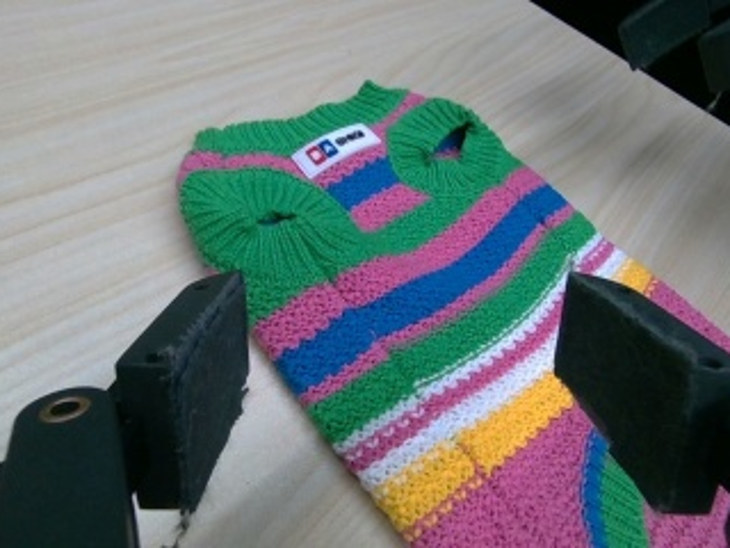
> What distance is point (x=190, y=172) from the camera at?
18.1 centimeters
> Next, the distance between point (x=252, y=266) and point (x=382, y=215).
6.4 centimeters
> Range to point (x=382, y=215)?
20.5 centimeters
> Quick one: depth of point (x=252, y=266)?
16.6 centimeters
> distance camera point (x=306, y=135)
21.7 centimeters
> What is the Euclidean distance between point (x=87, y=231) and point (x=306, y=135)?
9.7 centimeters
